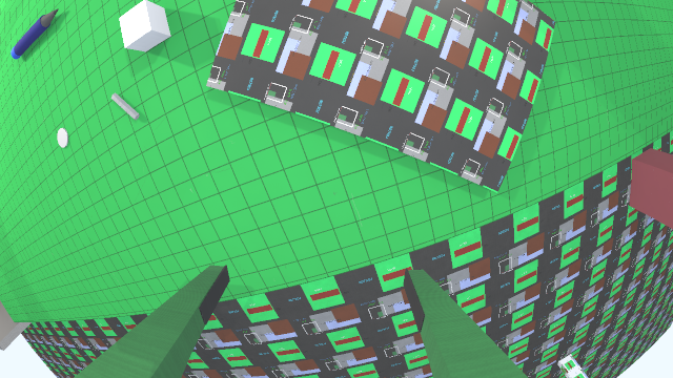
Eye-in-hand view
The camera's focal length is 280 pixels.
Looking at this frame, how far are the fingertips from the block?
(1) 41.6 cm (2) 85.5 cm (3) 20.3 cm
3
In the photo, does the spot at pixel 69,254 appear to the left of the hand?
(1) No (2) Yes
2
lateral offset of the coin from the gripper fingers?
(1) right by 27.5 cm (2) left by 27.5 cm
2
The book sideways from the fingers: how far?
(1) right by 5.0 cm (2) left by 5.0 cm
1
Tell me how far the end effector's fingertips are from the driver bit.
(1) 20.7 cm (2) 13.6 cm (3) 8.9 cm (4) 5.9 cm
1
